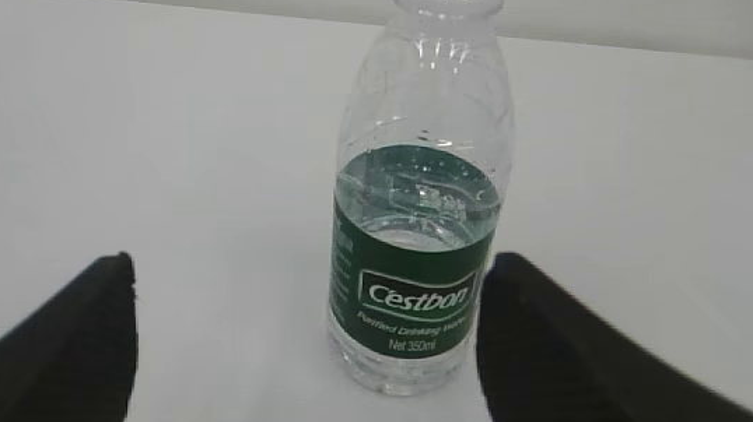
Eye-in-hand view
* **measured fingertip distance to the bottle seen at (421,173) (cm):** 9.7
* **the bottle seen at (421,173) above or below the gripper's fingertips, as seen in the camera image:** above
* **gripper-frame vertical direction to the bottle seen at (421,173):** down
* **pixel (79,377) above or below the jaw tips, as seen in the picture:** below
